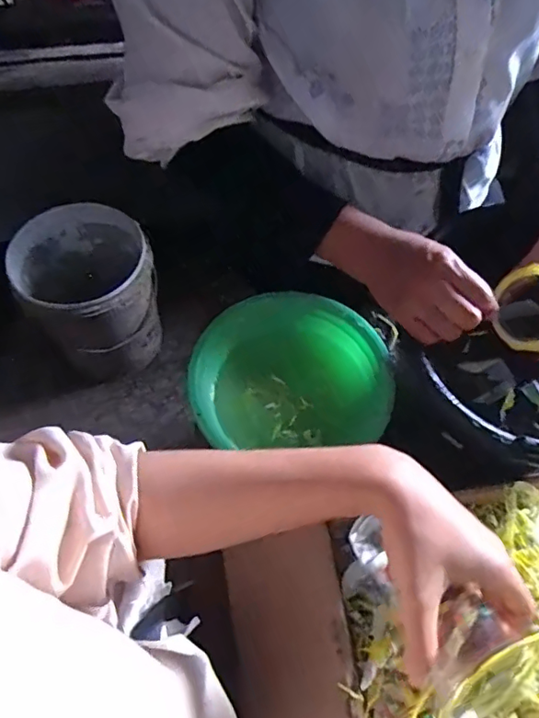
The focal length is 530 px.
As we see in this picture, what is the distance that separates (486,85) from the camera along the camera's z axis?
0.461 meters

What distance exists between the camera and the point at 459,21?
16.22 inches

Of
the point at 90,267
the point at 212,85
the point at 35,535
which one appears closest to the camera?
the point at 35,535

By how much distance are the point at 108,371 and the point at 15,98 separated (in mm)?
649

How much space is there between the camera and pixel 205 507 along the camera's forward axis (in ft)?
1.092

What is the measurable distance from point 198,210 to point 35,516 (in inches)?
41.29

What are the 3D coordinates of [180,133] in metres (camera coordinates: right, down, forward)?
(-0.082, -0.208, 0.489)

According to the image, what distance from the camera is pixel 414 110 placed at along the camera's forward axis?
0.471 meters

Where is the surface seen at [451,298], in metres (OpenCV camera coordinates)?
(0.151, -0.051, 0.439)

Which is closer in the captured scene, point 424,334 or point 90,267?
point 424,334

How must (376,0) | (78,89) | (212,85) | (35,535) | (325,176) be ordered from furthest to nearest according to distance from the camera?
(78,89)
(325,176)
(212,85)
(376,0)
(35,535)

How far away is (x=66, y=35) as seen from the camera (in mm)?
965

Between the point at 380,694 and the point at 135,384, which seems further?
the point at 135,384

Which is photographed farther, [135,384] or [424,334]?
[135,384]

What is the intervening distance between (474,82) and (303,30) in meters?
0.153

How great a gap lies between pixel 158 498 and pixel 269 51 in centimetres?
40.4

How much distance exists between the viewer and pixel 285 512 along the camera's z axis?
1.064ft

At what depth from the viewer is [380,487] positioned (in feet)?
0.993

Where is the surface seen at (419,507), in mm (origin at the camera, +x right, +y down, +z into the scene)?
(84, 83, 295)

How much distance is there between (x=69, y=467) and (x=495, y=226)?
0.449 meters

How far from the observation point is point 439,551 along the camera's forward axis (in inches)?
11.41

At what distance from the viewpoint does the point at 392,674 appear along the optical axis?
1.432 feet

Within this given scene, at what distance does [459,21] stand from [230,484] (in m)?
0.394
